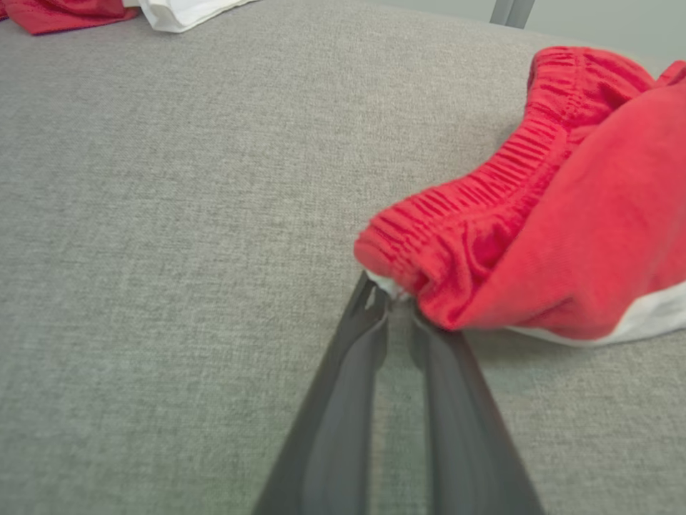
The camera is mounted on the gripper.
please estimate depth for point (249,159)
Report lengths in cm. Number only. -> 15.2
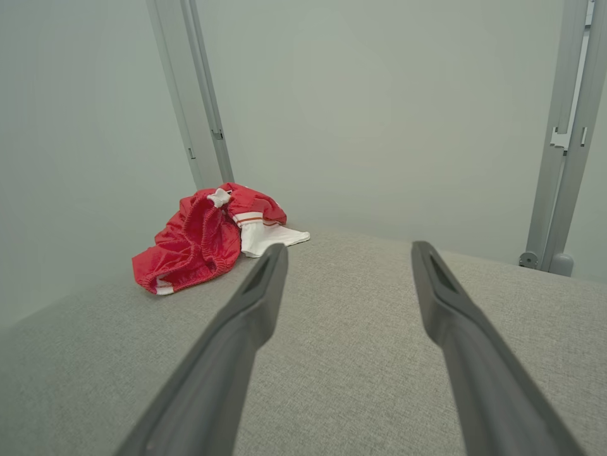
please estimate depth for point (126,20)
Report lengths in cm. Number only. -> 87.7
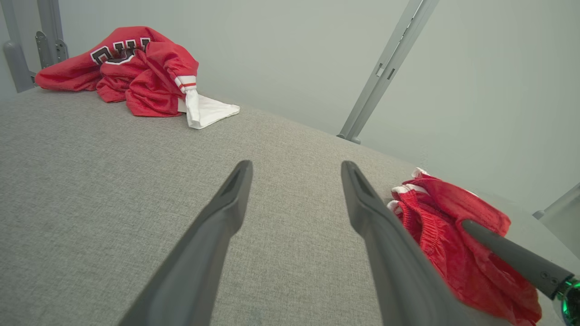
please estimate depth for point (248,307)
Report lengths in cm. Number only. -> 16.5
